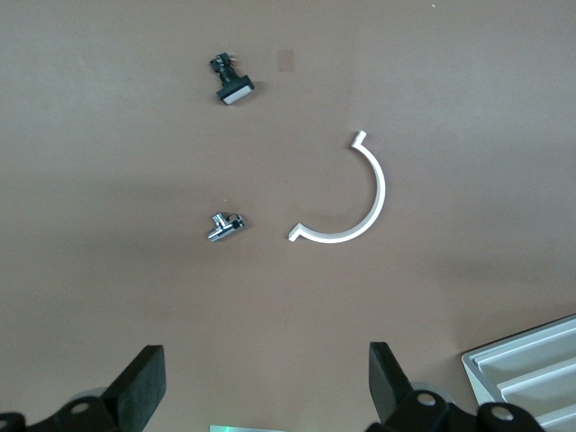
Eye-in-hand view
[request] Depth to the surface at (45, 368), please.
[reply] Estimated at 62.1 cm.
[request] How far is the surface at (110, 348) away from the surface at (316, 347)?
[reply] Around 36.3 cm.
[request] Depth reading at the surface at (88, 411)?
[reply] It's about 10.1 cm away.
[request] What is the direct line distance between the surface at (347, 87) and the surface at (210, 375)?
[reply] Roughly 53.4 cm.
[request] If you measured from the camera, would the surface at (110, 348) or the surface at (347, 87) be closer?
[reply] The closer one is the surface at (347, 87).
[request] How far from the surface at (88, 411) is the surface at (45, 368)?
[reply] Best guess: 67.8 cm.
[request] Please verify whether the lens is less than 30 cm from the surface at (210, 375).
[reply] No.
